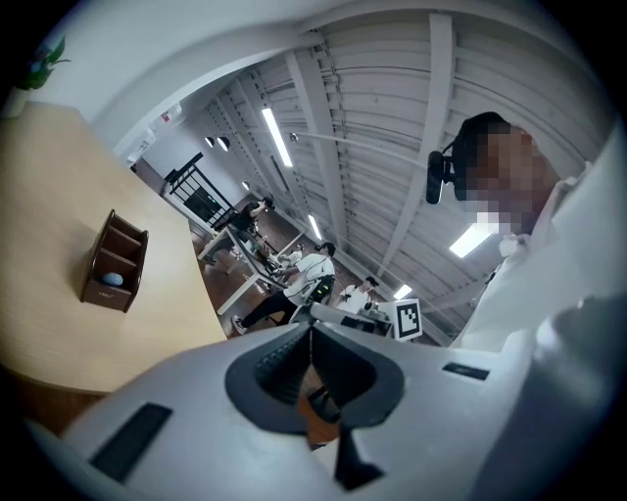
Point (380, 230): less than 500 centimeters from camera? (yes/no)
Yes.
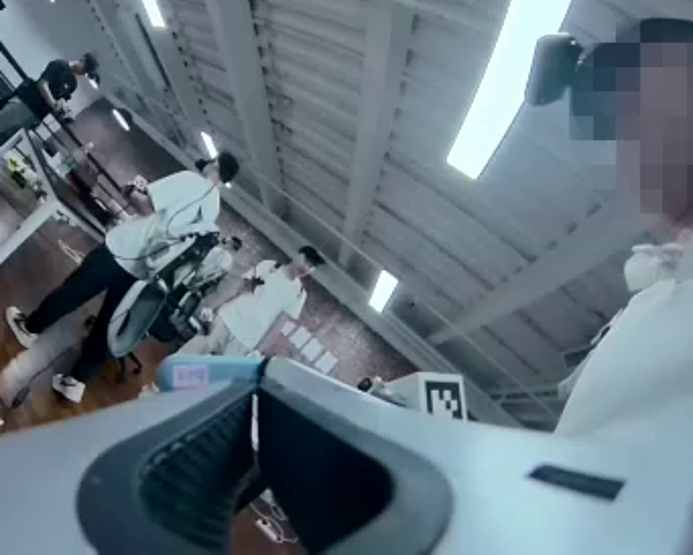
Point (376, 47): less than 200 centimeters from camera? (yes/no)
Yes.
